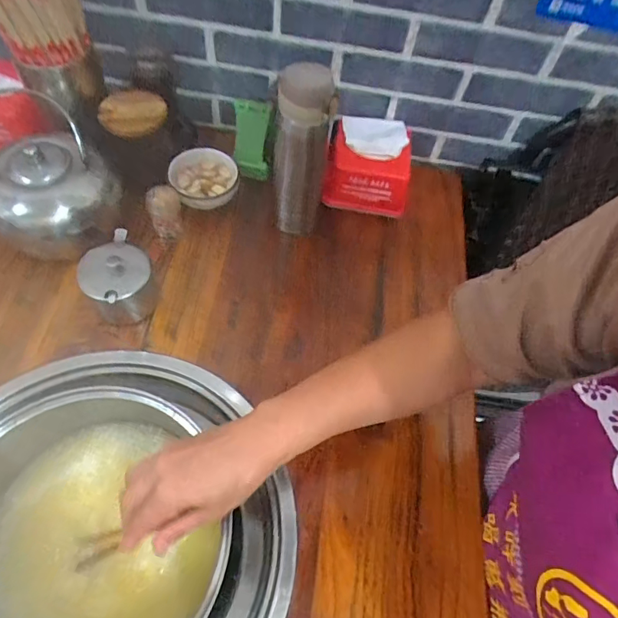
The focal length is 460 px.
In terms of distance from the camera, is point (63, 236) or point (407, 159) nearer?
point (63, 236)

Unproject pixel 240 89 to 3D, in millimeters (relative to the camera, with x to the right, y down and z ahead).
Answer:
(-100, -323, 673)

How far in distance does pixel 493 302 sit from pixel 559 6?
401 millimetres

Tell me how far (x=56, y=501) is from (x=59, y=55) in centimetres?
49.4

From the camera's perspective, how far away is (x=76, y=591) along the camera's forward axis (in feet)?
1.448

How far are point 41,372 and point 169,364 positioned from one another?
13.6 centimetres

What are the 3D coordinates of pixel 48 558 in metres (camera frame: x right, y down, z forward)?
(-0.256, 0.244, 0.449)

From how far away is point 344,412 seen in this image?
14.62 inches

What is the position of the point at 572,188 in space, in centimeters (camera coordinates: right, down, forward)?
(42.3, -19.2, 73.3)

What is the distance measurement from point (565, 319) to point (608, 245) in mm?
51

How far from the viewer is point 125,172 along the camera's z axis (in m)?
0.645

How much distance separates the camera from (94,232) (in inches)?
21.81

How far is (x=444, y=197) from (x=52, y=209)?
1.909 feet

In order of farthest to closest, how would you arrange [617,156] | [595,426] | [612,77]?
[617,156], [612,77], [595,426]

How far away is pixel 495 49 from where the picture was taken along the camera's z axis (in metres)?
0.569

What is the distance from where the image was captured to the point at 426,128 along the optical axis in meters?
0.705

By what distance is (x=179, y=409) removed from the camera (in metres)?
0.440

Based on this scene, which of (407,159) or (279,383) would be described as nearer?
(279,383)

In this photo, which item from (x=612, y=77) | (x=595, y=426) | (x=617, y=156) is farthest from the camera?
(x=617, y=156)

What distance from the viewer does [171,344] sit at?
21.70 inches

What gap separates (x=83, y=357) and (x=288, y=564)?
0.321m

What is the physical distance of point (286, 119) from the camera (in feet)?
1.611
